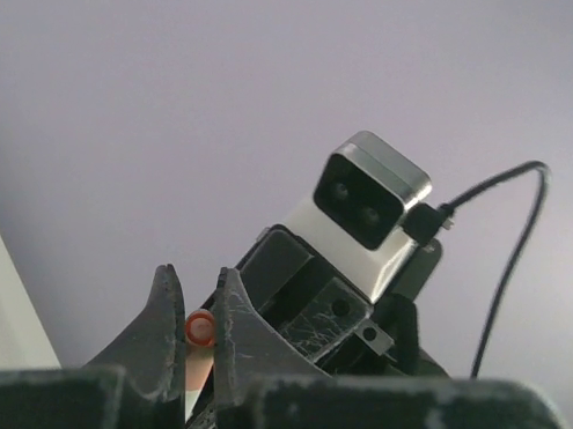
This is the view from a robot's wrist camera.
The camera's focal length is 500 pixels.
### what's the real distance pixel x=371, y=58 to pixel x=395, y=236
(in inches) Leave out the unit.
20.8

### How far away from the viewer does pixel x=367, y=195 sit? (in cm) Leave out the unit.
23.2

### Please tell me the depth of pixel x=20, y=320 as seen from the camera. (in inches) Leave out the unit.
21.1

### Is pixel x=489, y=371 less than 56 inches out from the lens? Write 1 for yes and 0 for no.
1

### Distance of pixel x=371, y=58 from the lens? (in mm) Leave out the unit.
712

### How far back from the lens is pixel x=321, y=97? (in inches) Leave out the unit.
27.6

